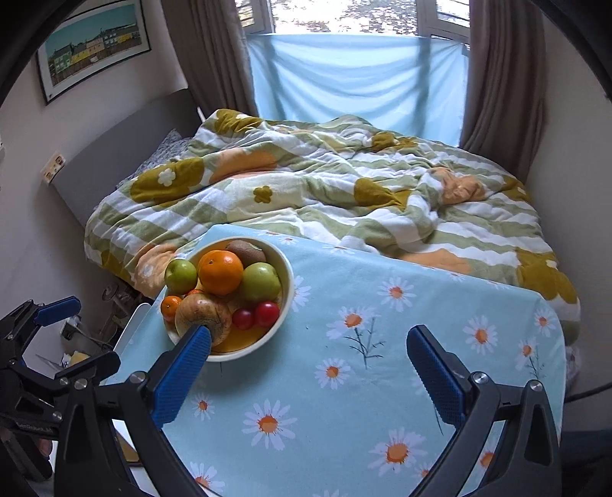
Input: The spot at pixel <316, 280> and the spot at pixel <337, 77>: how much farther off is the second one? Round it.
Output: 28 in
Input: which is deeper the spot at pixel <317, 83> or the spot at pixel <477, 124>
Output: the spot at pixel <317, 83>
Input: farther from camera: the spot at pixel <397, 384> or the spot at pixel <311, 115>?
Output: the spot at pixel <311, 115>
Input: depth of the spot at pixel <205, 314>
Round it.
Output: 10 in
Input: How much distance lies between the spot at pixel <205, 314> and the spot at pixel <316, 280>, point to point? Round it.
Output: 6 in
